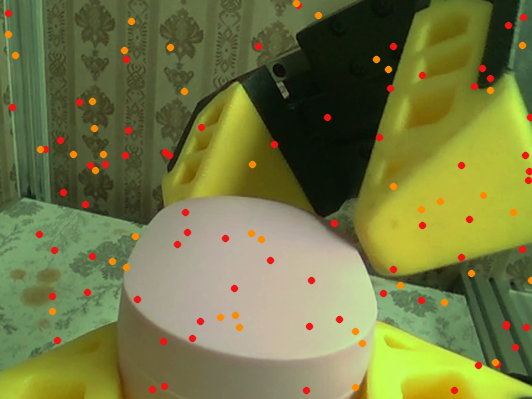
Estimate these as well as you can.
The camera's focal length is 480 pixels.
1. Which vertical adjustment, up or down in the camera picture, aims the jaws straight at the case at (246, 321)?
up
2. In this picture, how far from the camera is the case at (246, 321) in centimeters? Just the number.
6.9
